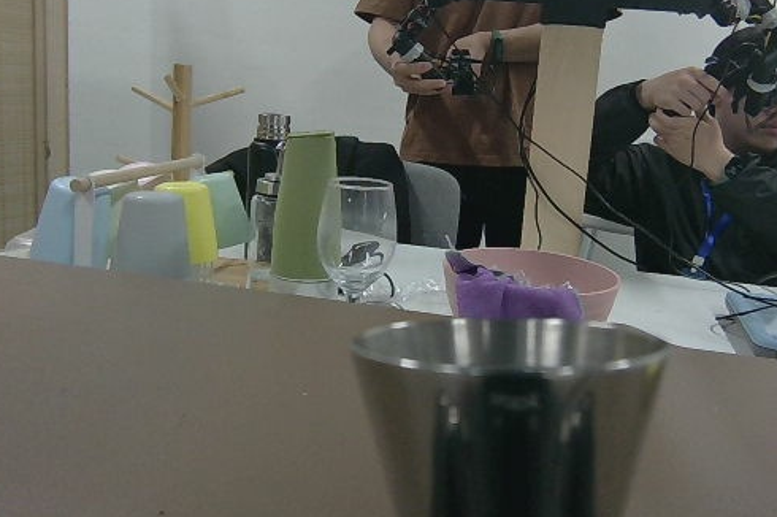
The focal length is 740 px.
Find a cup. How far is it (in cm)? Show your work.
Location: (508, 422)
Edges: (379, 451), (636, 451)
Span in the image = 636 - 379 = 257 px
Actual span: about 7.0 cm
Depth = focal length * actual span / span in the image = 740 * 7.0 / 257 = 20.2 cm
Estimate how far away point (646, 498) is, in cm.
35.9
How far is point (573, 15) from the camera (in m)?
1.140
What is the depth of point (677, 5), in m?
1.117
